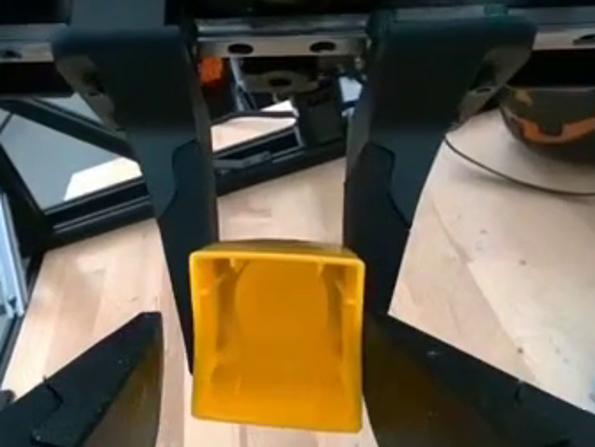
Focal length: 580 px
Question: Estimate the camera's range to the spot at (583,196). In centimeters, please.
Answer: 49.8 cm

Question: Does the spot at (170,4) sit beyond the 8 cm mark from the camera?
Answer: yes

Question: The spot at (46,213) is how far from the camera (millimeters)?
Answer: 668 mm

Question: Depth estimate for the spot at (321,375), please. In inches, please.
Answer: 4.4 in

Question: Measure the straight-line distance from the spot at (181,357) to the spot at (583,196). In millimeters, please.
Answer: 349 mm

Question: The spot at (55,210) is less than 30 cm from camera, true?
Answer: no

